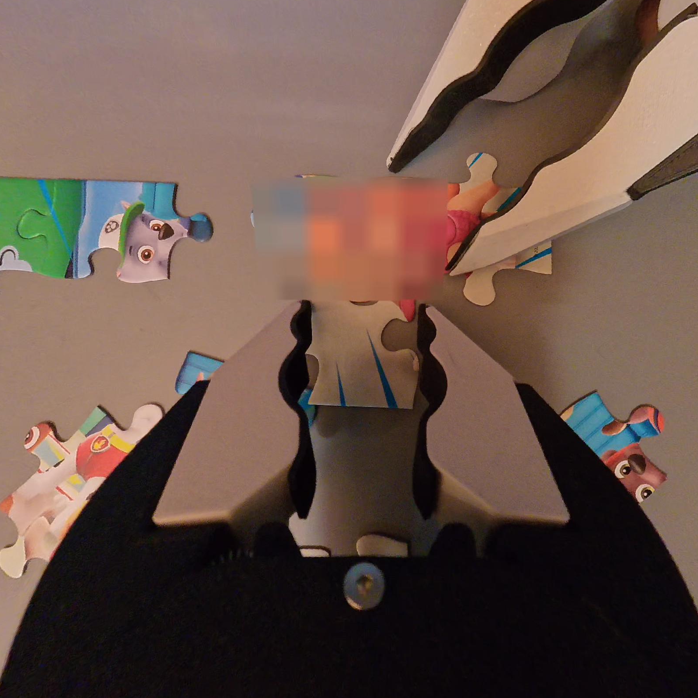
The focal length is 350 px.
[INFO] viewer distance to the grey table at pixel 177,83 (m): 0.170
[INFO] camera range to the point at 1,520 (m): 0.160
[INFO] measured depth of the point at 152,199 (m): 0.166
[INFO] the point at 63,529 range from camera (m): 0.158
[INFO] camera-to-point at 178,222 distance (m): 0.165
